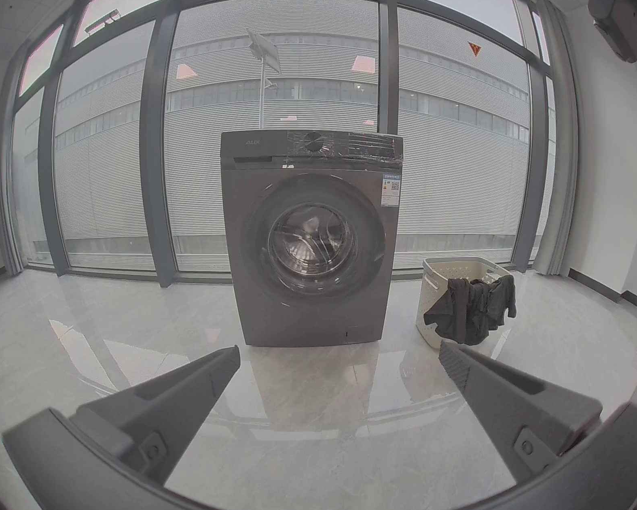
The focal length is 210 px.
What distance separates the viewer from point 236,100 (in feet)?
3.427

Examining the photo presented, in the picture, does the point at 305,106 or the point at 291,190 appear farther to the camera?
the point at 305,106

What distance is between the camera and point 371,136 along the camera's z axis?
0.578 meters

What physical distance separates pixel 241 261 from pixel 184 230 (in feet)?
3.026

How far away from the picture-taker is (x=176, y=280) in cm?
135.6

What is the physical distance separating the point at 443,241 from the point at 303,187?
4.196ft

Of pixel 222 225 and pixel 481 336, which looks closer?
pixel 481 336

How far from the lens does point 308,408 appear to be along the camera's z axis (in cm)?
60.0

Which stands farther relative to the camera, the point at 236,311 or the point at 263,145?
the point at 236,311

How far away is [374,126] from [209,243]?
132.1 centimetres

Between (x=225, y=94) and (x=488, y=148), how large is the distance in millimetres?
1889

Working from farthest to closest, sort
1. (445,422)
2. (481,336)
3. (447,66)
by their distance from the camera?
(447,66) > (481,336) > (445,422)

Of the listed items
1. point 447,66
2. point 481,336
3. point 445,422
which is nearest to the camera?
point 445,422

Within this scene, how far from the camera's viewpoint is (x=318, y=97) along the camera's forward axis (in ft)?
3.472

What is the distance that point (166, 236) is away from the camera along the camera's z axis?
4.192 ft

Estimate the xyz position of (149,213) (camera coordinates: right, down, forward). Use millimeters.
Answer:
(-1071, -247, 1116)

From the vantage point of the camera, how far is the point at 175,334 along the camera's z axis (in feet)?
2.885

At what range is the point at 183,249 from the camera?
4.465ft

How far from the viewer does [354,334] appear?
84.1 centimetres

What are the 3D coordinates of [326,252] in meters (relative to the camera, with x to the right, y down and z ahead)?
(0.027, -0.008, 0.745)

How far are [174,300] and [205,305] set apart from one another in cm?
24.5

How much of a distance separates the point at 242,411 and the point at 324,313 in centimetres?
44.8

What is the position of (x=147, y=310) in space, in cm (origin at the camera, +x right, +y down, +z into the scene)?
(-100.2, 33.1, 102.8)
